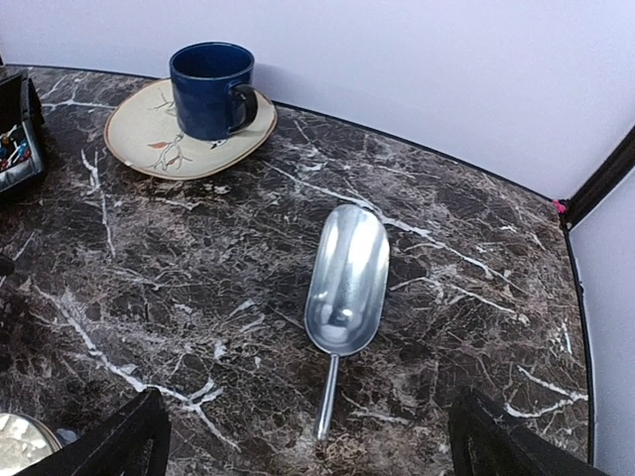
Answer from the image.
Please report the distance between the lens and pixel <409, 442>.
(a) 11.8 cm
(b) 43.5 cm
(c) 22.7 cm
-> c
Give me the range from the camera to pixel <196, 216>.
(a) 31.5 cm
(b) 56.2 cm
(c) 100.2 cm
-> a
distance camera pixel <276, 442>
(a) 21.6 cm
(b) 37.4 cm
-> a
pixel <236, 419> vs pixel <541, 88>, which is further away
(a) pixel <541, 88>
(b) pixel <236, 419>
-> a
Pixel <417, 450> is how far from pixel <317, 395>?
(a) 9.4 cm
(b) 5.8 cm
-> a
